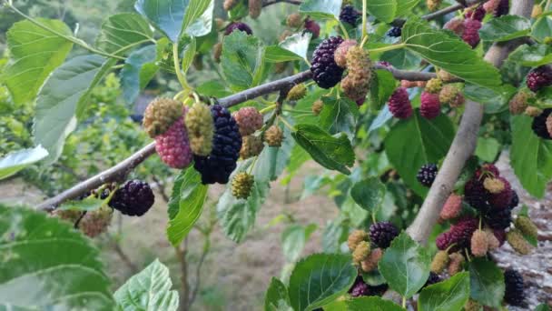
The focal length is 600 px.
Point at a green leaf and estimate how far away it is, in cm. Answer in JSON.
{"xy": [65, 100], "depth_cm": 25.1}
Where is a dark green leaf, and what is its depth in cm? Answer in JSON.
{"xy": [448, 54], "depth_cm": 23.2}
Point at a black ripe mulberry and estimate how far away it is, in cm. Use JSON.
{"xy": [221, 148], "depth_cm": 19.9}
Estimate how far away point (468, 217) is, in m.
0.297
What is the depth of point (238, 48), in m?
0.255
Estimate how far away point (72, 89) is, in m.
0.254
